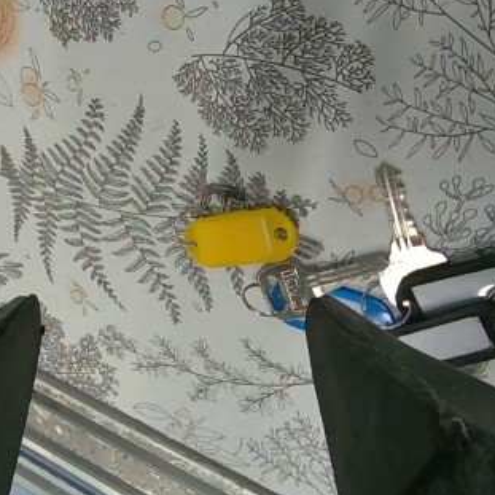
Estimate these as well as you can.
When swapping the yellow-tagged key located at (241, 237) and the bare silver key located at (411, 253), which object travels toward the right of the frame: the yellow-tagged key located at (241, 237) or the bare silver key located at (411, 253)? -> The yellow-tagged key.
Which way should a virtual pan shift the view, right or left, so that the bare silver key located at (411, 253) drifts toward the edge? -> Left.
